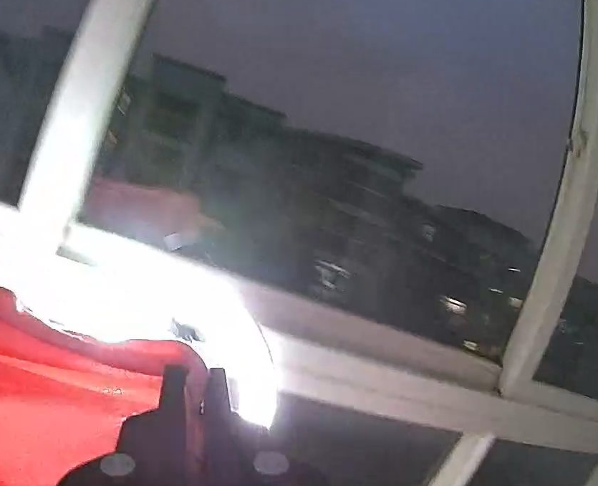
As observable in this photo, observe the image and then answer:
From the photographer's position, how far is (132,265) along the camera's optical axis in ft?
1.995

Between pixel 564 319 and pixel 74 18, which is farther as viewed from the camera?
pixel 564 319

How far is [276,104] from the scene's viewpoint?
0.636 m

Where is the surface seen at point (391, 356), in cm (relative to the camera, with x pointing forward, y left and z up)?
(73.9, -16.5, -19.1)

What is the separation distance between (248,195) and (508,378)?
0.628 metres

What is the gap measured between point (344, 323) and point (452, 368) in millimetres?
255

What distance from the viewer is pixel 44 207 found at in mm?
535

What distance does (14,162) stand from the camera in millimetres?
534

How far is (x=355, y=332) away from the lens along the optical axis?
0.714m

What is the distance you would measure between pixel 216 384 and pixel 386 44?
678 millimetres

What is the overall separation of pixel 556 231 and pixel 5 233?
96.7cm

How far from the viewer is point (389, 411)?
28.47 inches

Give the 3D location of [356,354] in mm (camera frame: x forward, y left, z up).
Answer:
(703, -98, -178)

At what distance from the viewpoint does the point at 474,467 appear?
0.829 metres

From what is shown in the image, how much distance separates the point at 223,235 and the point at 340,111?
0.860 ft

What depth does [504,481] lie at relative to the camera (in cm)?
91.3

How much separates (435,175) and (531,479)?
0.870 metres

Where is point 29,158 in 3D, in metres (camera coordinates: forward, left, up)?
(0.539, 0.378, 0.128)

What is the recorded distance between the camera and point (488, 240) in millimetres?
760

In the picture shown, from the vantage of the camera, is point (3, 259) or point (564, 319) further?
point (564, 319)
